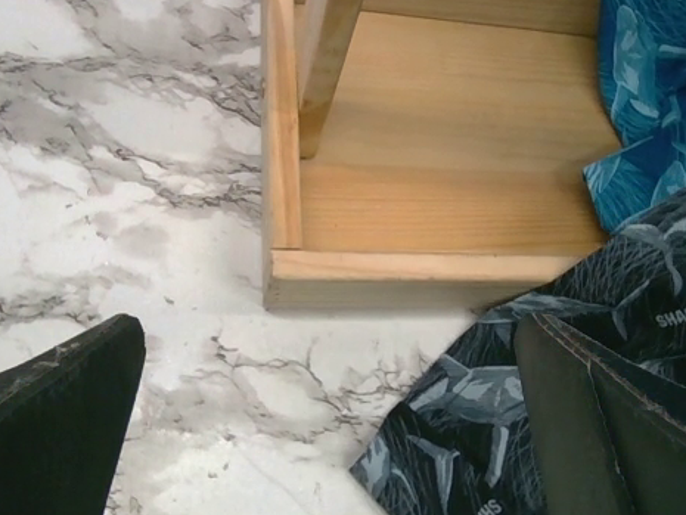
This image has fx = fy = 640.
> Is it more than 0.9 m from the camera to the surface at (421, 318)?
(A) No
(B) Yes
A
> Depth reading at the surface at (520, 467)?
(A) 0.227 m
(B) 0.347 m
B
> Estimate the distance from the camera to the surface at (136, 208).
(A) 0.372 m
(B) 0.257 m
A
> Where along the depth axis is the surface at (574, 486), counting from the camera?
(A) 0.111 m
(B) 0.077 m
A
